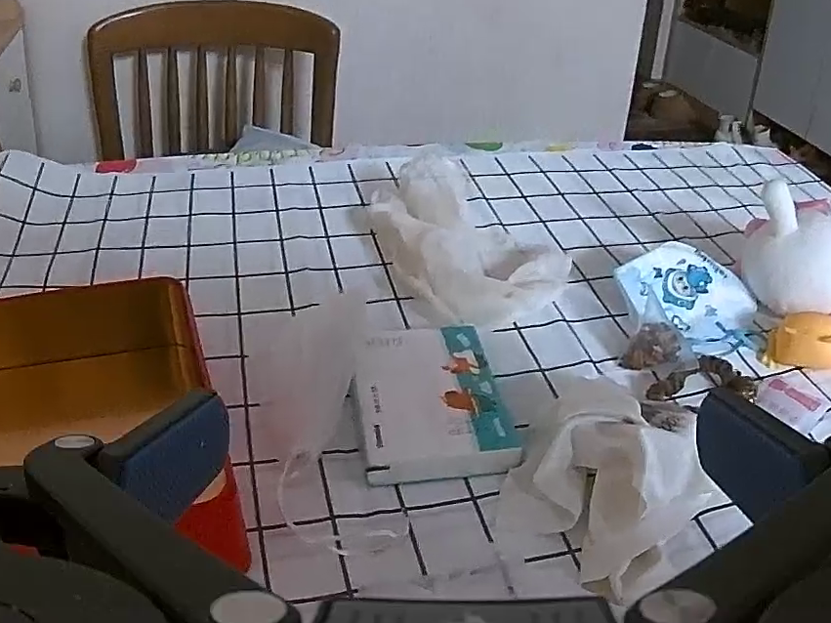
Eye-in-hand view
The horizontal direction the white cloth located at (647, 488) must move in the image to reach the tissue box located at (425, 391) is left.
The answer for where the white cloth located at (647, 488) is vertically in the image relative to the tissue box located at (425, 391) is down.
